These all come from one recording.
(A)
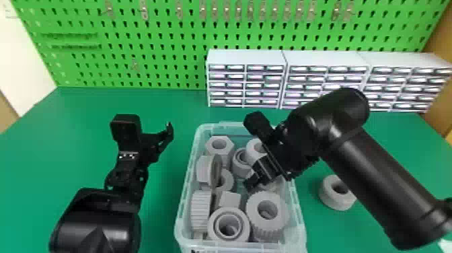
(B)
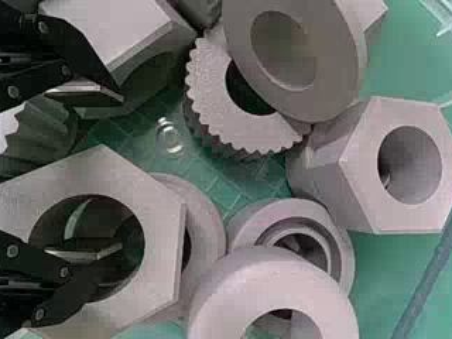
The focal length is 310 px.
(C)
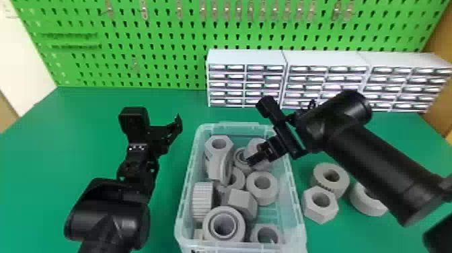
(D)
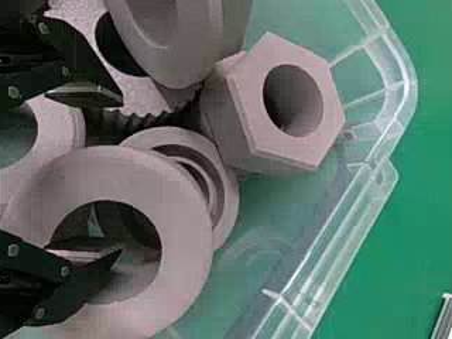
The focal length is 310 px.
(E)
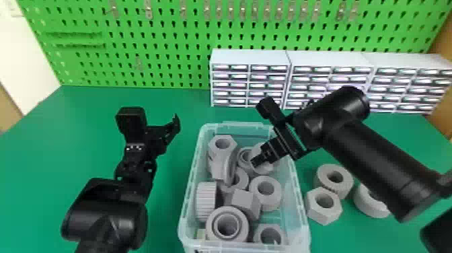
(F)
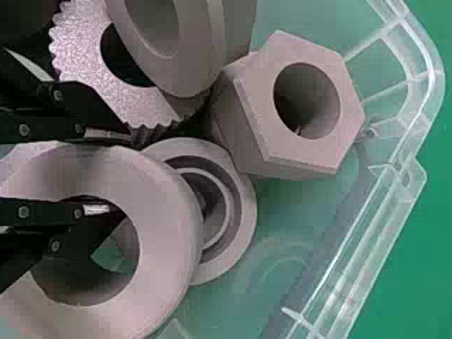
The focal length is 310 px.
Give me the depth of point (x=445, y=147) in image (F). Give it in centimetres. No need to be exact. 37
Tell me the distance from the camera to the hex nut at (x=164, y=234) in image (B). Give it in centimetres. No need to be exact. 15
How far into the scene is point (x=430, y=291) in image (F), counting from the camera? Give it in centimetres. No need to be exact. 33
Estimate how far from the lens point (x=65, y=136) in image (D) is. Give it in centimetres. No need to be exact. 19
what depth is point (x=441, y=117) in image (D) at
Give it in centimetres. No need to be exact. 44
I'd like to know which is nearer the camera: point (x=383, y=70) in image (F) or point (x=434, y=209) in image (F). point (x=383, y=70) in image (F)
